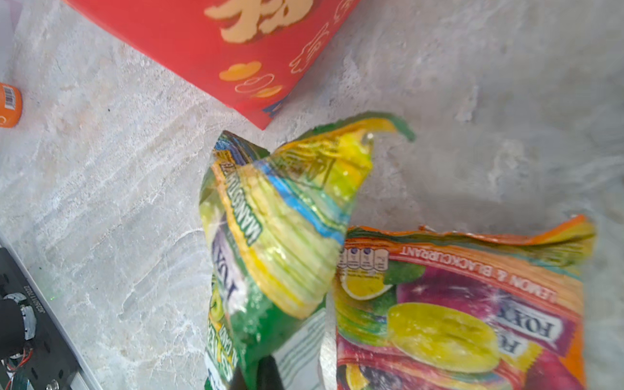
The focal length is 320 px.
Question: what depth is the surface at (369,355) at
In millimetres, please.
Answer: roughly 201 millimetres

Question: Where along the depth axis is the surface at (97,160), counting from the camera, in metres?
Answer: roughly 0.314 metres

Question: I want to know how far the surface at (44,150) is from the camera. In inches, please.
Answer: roughly 13.5 inches

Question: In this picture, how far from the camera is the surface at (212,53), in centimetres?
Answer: roughly 12.8 centimetres

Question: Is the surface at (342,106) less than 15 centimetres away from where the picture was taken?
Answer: no

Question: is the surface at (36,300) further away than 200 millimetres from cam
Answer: yes

